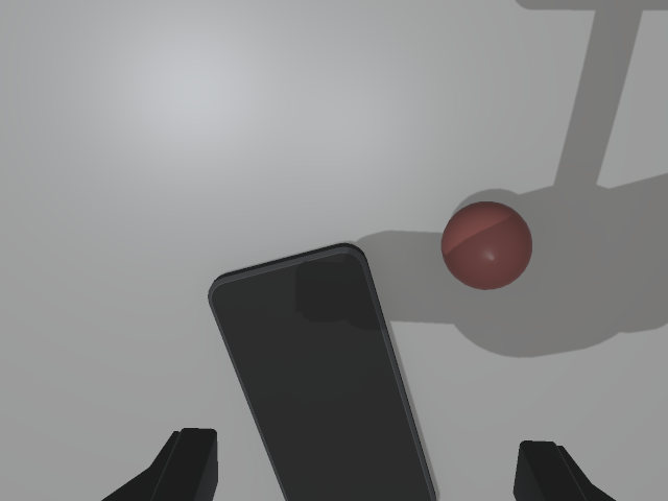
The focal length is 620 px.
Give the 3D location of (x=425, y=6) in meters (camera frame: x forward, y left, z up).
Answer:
(0.224, -0.033, 0.087)

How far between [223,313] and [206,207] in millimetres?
45

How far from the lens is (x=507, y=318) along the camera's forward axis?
26.3 centimetres

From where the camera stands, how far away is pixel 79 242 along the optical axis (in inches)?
10.22

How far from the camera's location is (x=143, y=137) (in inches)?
9.59

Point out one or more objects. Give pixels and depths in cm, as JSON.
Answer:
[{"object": "phone", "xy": [321, 377], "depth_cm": 26.6}, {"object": "ball", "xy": [486, 245], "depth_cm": 21.8}]

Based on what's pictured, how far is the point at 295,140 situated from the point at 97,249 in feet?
0.32

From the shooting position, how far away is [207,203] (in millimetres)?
251

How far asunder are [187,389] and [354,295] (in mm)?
91

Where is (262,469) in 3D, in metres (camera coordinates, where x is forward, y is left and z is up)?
(0.294, 0.034, -0.103)

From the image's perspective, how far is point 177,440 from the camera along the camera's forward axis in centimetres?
16.1

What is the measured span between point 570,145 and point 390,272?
0.09m

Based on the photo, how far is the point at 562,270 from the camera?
25.4 cm

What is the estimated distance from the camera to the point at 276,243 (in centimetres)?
25.6

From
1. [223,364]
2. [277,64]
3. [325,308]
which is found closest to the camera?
[277,64]

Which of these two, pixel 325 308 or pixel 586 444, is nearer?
pixel 325 308

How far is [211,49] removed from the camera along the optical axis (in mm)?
232

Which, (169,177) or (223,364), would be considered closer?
(169,177)
